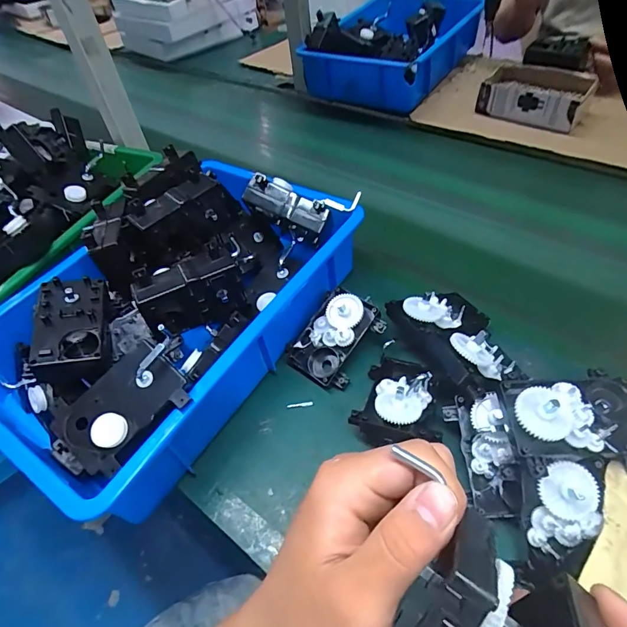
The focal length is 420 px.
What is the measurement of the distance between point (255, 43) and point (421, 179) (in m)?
1.30

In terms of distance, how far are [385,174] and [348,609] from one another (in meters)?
0.64

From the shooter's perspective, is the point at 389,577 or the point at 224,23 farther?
the point at 224,23

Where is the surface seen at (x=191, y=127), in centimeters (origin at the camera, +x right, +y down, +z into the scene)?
(-27.6, -42.0, 95.4)

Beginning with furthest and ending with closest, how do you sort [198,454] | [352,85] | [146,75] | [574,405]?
1. [146,75]
2. [352,85]
3. [198,454]
4. [574,405]

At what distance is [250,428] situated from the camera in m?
0.43

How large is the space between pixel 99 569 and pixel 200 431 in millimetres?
946

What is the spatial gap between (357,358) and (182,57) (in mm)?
1456

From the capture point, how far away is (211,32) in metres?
1.47

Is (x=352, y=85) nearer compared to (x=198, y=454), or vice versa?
(x=198, y=454)

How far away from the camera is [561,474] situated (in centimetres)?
31.9

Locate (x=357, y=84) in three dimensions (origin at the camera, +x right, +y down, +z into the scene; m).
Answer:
(0.098, -0.511, 0.944)

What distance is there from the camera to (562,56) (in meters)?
0.86

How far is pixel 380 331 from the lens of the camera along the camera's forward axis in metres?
0.47

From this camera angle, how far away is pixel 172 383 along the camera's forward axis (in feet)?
1.16

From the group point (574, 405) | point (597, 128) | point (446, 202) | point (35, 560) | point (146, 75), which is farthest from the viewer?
point (146, 75)

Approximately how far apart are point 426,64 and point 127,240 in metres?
0.75

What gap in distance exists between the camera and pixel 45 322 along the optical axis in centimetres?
40.9

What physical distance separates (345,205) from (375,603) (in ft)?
1.37

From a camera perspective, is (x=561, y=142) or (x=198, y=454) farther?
(x=561, y=142)

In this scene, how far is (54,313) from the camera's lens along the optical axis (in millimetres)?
412

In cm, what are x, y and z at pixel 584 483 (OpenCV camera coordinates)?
(20.2, 12.7, 31.5)

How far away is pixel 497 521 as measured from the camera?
1.143 feet
